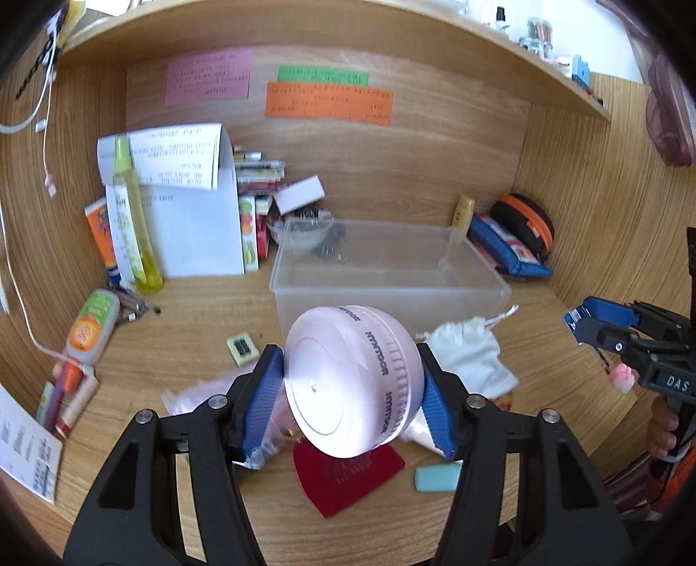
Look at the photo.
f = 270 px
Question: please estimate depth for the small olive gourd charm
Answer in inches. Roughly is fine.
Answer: can't see any small olive gourd charm

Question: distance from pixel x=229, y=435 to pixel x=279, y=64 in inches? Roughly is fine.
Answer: 18

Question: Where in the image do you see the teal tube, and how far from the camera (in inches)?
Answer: x=437, y=477, 6 inches

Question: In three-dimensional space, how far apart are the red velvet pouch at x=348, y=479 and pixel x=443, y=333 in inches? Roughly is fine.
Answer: 6

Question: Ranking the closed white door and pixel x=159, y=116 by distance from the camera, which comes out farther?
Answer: no closed white door visible

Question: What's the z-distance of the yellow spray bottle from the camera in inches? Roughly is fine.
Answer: 10

